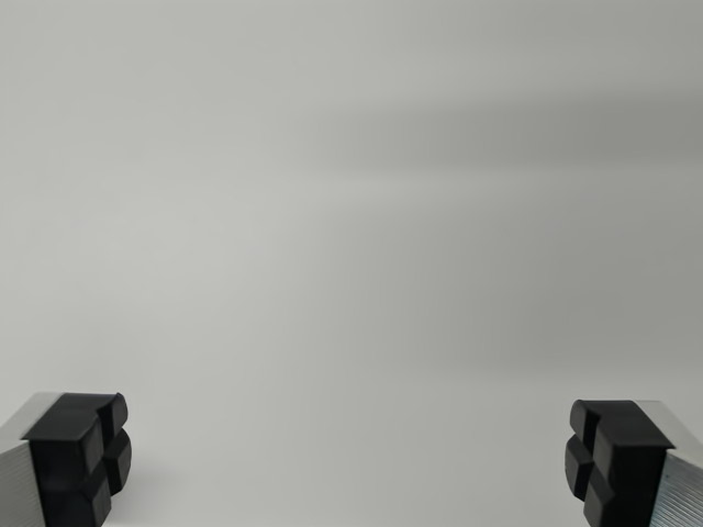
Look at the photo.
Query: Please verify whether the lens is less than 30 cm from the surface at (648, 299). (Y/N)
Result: N
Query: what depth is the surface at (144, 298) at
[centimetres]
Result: 47.4
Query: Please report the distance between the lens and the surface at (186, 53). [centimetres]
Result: 43.9
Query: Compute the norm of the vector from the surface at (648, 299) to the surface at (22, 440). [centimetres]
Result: 48.2
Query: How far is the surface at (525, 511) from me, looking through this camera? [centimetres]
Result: 50.4
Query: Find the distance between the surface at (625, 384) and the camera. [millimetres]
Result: 483
